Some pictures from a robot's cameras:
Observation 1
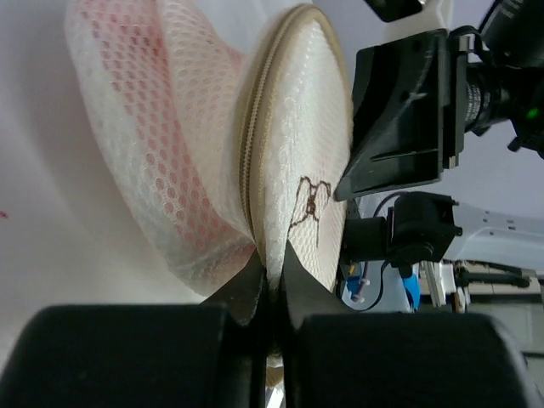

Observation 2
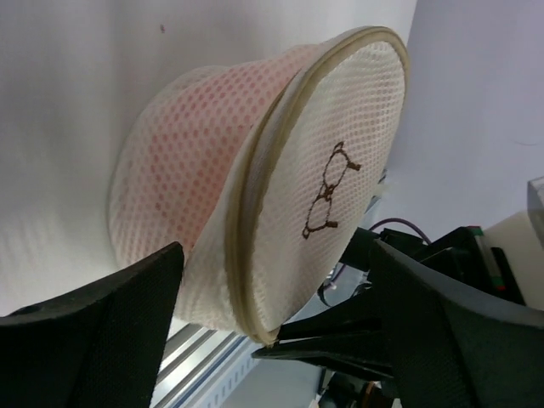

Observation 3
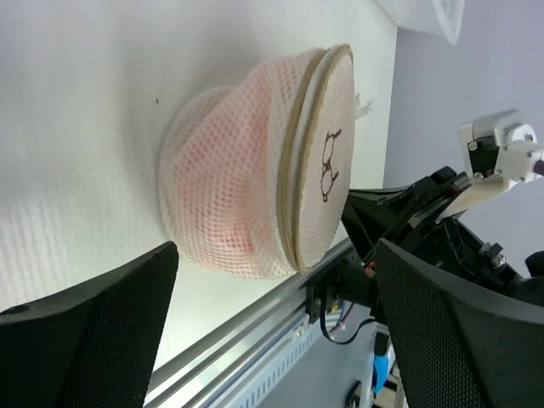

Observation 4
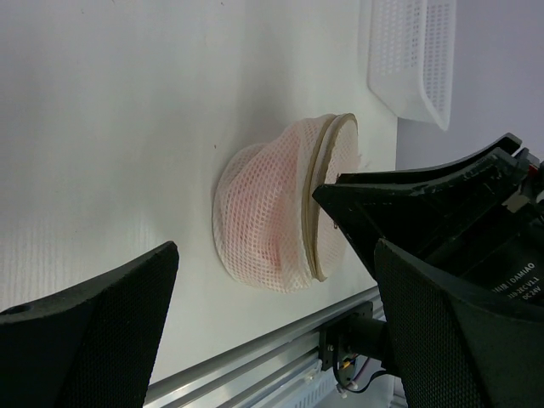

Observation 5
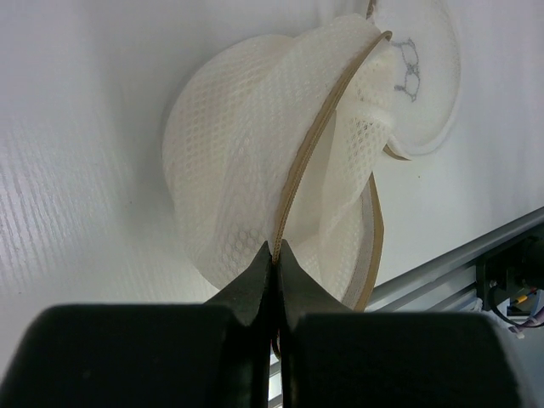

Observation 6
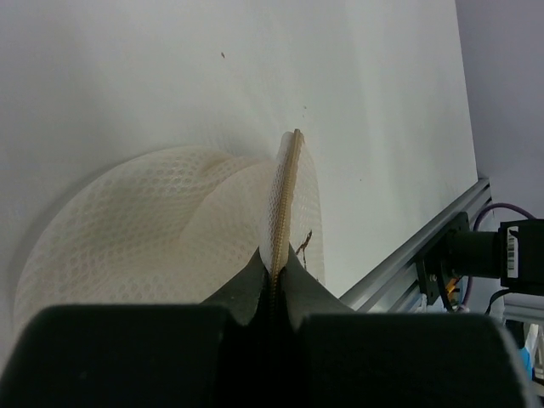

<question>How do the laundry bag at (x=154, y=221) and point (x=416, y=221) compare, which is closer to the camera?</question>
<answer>the laundry bag at (x=154, y=221)</answer>
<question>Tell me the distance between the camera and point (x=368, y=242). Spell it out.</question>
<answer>thirteen inches</answer>
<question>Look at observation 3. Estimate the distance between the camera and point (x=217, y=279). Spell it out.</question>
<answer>twelve inches</answer>
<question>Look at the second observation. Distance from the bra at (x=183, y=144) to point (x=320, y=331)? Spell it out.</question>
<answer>five inches</answer>
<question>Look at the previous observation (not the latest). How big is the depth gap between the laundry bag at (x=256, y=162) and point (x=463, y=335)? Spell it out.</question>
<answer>five inches</answer>
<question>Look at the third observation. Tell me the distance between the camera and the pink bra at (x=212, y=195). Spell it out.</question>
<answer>eight inches</answer>
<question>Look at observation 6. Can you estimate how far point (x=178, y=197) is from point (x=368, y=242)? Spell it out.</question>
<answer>eight inches</answer>
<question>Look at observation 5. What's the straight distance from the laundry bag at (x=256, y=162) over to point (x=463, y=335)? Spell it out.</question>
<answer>five inches</answer>
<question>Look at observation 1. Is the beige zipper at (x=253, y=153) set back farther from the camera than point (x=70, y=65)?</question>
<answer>no</answer>
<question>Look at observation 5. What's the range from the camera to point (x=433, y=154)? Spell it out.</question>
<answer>thirteen inches</answer>
